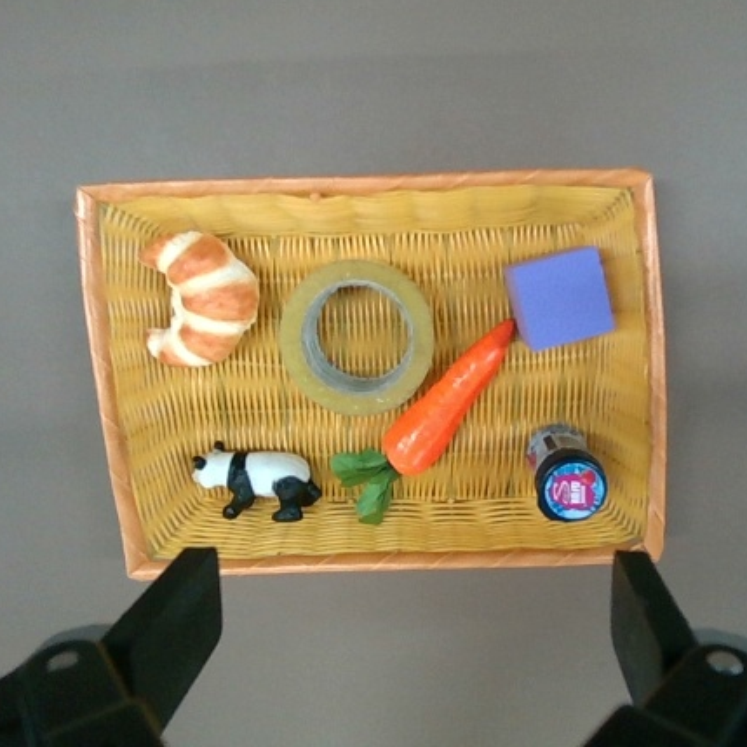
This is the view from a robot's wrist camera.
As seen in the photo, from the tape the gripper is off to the right.
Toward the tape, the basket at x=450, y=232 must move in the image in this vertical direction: down.
